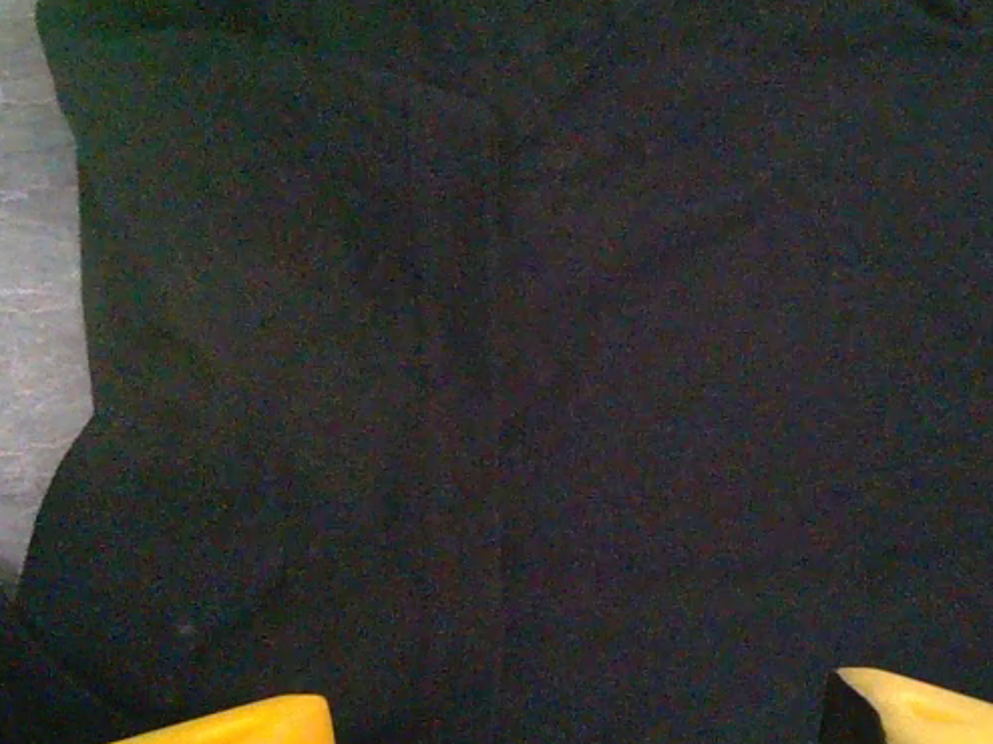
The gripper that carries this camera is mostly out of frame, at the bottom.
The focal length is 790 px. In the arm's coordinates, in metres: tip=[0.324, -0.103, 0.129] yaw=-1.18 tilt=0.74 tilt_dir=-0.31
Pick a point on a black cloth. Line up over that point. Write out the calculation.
Black cloth: pixel (626, 334)
Where the gripper would land: (342, 602)
Error right in the image ≈ 0.083 m
Error up in the image ≈ 0.073 m
Image right, in the arm's axes = (cos(yaw), sin(yaw)) = (cos(-1.18), sin(-1.18)) = (0.381, -0.925)
Image up, in the arm's axes = (-sin(yaw), cos(yaw)) = (0.925, 0.381)
Move = error right * image right + error up * image up = 0.083 * (0.381, -0.925) + 0.073 * (0.925, 0.381) = (0.099, -0.049) m
Target = tip + move = (0.324, -0.103) + (0.099, -0.049) = (0.423, -0.152) m
Distance to move = sqrt(0.099^2 + (-0.049)^2) = 0.110 m
Lined up before moving (within 0.02 m)? 0.110 >= 0.02, so no
